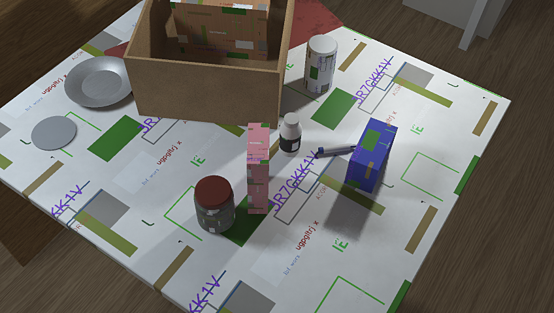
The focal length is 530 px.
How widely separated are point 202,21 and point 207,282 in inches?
22.16

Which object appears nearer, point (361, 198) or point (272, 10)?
point (361, 198)

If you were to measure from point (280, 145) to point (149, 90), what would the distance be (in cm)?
28.8

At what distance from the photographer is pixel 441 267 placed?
193.9 centimetres

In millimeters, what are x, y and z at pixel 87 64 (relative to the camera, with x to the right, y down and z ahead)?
(-432, -211, 1221)

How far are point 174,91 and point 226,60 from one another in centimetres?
21.9

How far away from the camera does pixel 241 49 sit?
48.46 inches

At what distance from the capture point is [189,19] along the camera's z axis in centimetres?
116.1

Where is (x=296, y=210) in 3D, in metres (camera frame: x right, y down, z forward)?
(0.038, 0.105, 1.027)

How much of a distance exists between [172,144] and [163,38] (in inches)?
11.71

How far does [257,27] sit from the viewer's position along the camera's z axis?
116.0 cm

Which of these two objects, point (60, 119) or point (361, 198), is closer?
point (361, 198)

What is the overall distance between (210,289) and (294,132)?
1.100ft

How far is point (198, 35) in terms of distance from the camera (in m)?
1.204

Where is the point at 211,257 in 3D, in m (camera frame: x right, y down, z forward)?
(-0.119, 0.182, 0.966)

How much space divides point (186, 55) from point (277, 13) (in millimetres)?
268

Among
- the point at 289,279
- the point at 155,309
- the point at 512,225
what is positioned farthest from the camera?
the point at 512,225

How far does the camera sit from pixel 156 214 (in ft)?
3.329

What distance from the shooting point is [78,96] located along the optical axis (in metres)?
1.166

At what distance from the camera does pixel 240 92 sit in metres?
1.058

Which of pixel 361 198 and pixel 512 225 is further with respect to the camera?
pixel 512 225

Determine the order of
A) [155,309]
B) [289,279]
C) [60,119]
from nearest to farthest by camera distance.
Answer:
[289,279], [60,119], [155,309]

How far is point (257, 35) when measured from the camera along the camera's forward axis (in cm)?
118.2
